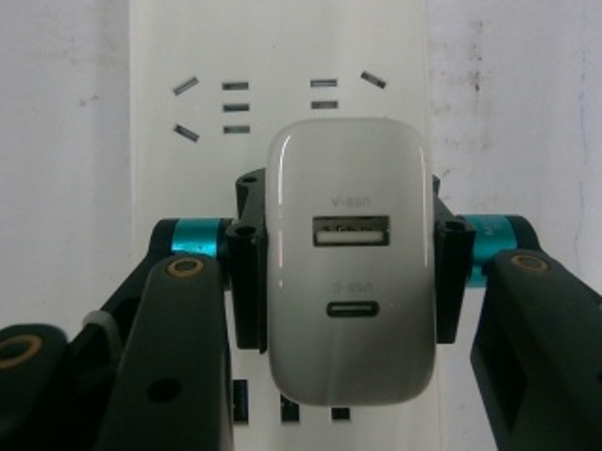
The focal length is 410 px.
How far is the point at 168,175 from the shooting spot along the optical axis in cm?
11.6

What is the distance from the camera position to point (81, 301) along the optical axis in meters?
0.143

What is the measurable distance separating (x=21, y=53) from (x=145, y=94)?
2.74 inches

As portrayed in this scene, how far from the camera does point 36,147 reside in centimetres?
14.6

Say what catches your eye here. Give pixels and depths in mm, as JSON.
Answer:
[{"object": "white charger", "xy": [350, 273], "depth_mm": 80}, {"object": "power strip", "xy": [279, 47], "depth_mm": 117}]

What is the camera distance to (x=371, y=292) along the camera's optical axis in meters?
0.080

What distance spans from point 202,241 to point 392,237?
41 millimetres

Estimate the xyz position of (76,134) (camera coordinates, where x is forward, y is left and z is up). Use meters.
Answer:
(0.146, 0.081, 0.033)

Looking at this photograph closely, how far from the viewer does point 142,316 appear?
0.063 meters

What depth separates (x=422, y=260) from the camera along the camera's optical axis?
80mm

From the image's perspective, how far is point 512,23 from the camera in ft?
0.484

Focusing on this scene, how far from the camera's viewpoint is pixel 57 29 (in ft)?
0.484

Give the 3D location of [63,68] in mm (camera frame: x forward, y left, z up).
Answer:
(147, 86, 57)

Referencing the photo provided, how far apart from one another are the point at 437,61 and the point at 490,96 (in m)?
0.023

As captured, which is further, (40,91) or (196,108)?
(40,91)

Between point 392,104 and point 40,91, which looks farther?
point 40,91

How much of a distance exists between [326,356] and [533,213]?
0.105m

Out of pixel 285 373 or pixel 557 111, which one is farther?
pixel 557 111
